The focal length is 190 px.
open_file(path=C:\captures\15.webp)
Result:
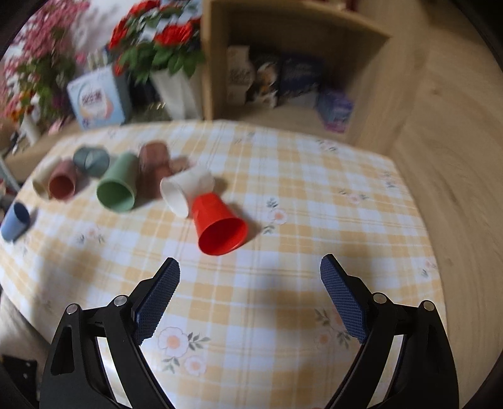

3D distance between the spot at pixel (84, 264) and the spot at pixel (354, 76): 81 cm
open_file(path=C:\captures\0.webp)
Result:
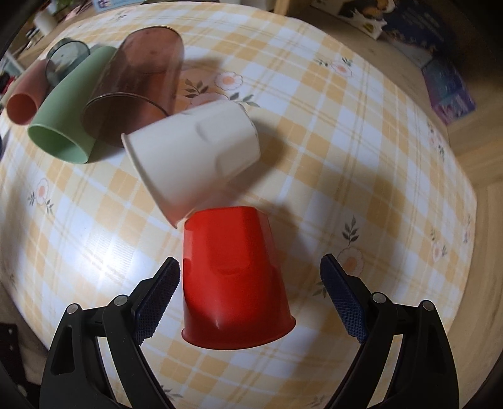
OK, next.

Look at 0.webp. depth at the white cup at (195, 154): 9 cm
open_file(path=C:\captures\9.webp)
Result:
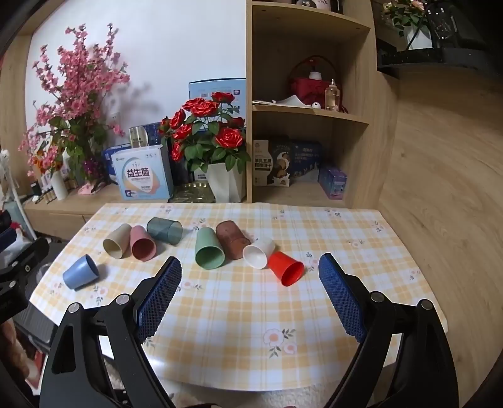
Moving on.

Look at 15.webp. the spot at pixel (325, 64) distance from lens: 54 cm
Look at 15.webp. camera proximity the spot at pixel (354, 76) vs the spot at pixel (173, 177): the spot at pixel (173, 177)
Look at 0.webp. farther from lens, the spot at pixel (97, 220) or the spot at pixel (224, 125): the spot at pixel (97, 220)
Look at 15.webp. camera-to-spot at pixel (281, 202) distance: 32 cm
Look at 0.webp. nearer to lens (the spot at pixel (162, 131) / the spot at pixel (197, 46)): the spot at pixel (162, 131)
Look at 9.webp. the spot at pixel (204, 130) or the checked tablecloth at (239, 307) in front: the checked tablecloth at (239, 307)
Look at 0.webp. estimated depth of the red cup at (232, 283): 8 cm
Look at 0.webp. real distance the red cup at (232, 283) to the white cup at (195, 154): 6 cm
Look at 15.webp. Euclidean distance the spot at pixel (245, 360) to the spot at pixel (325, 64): 87 cm
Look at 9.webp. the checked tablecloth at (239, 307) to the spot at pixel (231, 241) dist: 16 cm
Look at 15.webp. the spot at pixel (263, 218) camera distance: 30 cm
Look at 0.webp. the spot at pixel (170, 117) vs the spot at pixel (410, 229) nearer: the spot at pixel (170, 117)
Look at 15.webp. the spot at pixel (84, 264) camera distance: 22 cm
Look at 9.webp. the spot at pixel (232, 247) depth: 47 cm
